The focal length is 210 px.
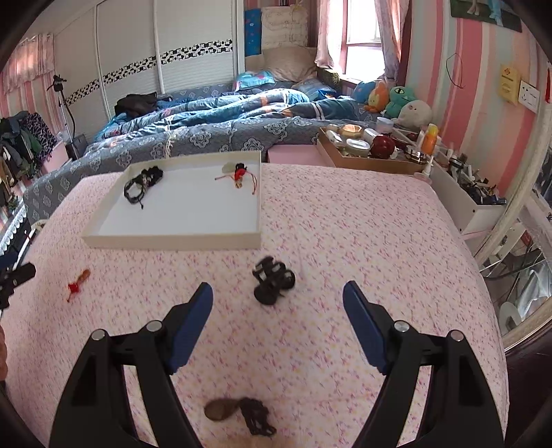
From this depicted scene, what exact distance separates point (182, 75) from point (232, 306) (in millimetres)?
2745

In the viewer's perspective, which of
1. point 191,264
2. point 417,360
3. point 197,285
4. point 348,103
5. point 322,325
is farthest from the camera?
point 348,103

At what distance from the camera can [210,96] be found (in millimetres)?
1885

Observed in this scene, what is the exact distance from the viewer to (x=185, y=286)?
0.246 meters

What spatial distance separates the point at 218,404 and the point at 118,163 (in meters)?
0.894

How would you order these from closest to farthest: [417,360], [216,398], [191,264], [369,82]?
[417,360], [216,398], [191,264], [369,82]

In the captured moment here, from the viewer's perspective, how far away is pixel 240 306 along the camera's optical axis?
0.232 metres

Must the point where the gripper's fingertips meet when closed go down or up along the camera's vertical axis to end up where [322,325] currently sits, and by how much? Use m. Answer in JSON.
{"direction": "down", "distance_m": 0.075}

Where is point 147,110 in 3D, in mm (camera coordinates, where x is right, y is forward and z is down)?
(-1291, 1609, -1168)

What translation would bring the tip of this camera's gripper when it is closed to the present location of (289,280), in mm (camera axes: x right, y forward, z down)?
(13, 91, 21)

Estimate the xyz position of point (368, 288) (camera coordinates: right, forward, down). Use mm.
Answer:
(119, 247, 80)

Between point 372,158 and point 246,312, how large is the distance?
1.692 ft

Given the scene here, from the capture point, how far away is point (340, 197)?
37.4 cm

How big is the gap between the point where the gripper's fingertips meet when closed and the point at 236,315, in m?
0.123

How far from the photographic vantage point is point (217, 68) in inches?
75.10

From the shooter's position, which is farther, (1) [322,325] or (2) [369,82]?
(2) [369,82]

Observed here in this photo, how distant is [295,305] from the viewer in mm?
234

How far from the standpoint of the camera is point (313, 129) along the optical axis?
0.707 m

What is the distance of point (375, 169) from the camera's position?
0.529 m

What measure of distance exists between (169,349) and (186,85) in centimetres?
280.4

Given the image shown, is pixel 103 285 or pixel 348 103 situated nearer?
pixel 103 285

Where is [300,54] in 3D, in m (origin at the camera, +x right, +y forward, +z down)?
(0.268, 1.797, -1.921)

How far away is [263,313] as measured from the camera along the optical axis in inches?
8.93

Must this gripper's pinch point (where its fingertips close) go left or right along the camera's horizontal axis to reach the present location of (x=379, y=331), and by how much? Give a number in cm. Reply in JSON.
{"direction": "right", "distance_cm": 4.0}

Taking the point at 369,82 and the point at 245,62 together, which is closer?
the point at 369,82

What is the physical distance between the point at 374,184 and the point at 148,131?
56.27 inches

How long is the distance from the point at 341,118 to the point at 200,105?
1.001 meters
